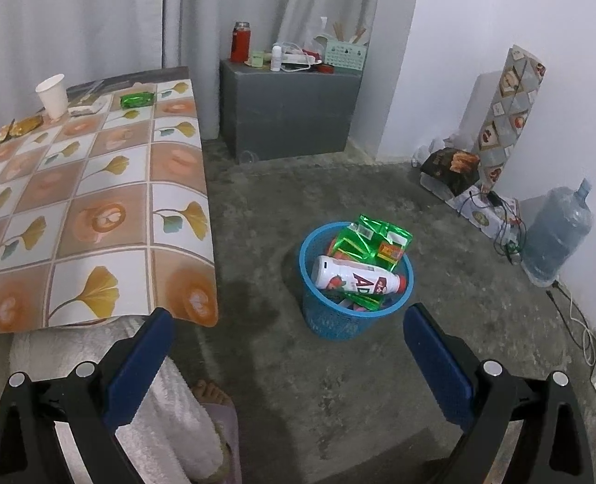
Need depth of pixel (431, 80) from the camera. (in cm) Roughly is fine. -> The depth is 108 cm.
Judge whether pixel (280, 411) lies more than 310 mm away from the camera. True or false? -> True.
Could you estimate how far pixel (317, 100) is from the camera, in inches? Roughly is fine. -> Pixel (317, 100) sits about 43 in away.
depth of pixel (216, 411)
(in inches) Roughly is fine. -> Maybe 19 in.
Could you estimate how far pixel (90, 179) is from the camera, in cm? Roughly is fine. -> The depth is 27 cm.
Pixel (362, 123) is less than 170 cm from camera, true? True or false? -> True.
